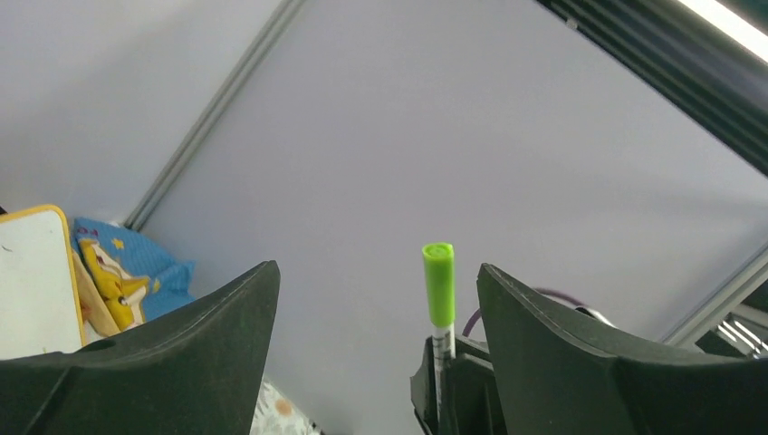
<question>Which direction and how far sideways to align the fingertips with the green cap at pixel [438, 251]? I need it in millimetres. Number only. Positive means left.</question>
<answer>-22</answer>
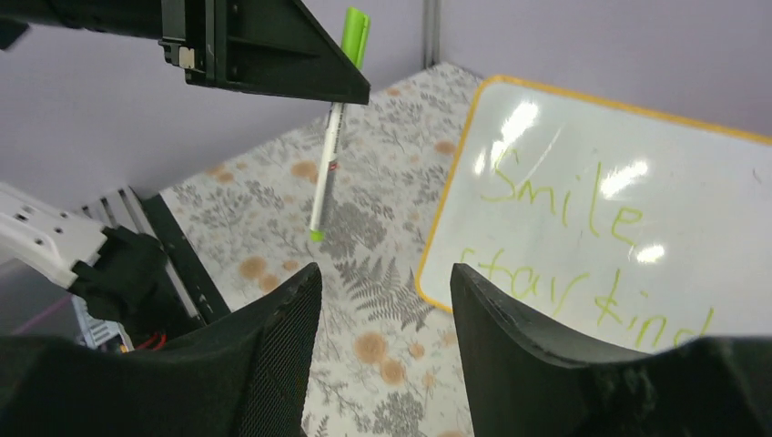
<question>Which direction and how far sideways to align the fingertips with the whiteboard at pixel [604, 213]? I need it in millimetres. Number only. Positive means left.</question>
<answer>-219</answer>
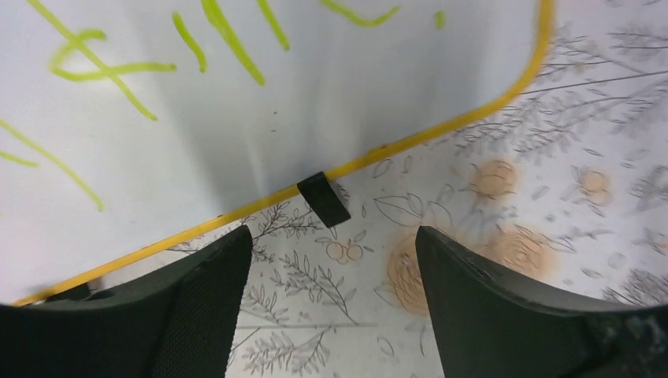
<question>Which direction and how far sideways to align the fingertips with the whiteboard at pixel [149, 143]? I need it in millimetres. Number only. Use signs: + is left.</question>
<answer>69</answer>
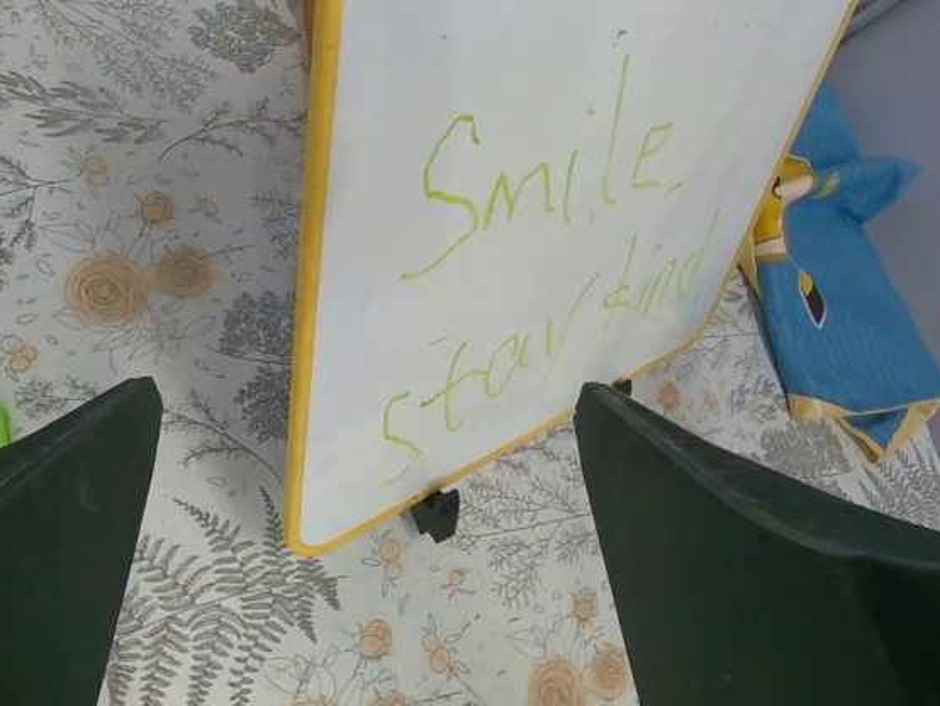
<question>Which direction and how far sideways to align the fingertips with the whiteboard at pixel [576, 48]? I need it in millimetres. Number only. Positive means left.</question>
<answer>-72</answer>
